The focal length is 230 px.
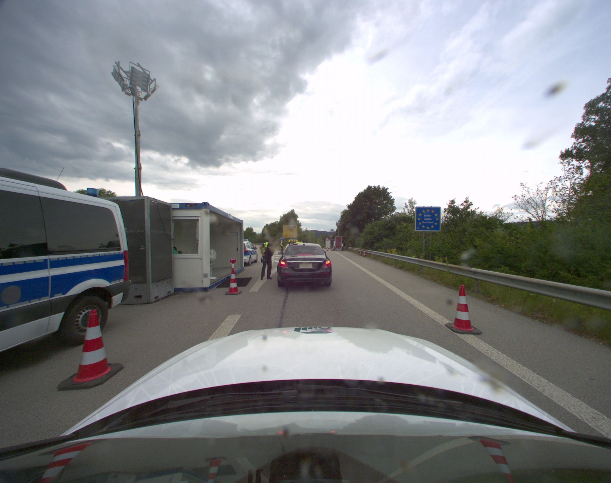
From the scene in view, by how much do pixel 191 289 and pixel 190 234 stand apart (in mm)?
5233

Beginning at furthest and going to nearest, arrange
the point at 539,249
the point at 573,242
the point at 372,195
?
1. the point at 372,195
2. the point at 539,249
3. the point at 573,242

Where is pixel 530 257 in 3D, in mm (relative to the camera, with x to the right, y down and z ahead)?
(7153, 541, 7390)

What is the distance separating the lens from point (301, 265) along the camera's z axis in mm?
7061

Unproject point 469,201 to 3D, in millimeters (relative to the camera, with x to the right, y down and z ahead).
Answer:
(9815, -2320, 14047)

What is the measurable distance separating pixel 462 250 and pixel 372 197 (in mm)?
29808

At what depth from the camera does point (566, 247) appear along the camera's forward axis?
7.06 m

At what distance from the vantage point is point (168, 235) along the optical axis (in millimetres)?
6804

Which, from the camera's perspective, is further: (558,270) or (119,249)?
(558,270)

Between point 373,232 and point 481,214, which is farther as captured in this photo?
point 373,232

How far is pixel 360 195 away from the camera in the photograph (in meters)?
42.4

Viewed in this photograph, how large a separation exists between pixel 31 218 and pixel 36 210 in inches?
39.2

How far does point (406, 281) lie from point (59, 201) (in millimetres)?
9330

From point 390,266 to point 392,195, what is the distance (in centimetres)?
3228

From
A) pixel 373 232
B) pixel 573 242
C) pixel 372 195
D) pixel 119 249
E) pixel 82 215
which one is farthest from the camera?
pixel 372 195

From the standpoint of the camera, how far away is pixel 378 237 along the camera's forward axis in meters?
24.9

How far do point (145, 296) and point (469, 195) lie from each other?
16.8 metres

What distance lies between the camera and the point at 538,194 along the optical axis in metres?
9.28

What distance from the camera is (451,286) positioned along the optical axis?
7.63 meters

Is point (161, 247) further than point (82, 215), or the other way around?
point (161, 247)

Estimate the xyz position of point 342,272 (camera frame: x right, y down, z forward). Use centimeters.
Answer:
(161, 157, 1115)

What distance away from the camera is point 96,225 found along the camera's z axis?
12.5 ft

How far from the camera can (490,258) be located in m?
9.21
